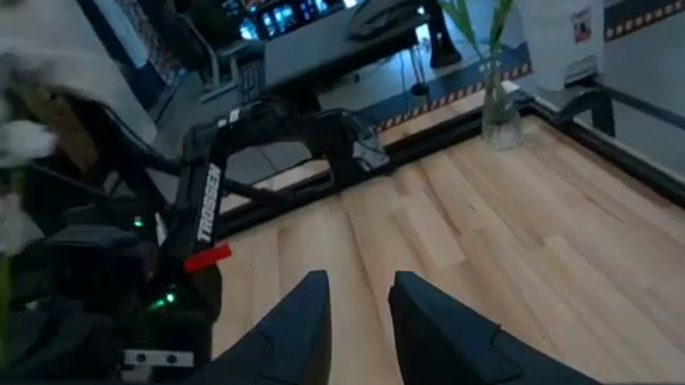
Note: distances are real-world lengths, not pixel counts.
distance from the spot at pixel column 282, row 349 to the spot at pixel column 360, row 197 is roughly 796 mm
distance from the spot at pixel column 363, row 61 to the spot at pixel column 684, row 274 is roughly 878 mm
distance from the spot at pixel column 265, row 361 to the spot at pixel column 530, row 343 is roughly 498 mm
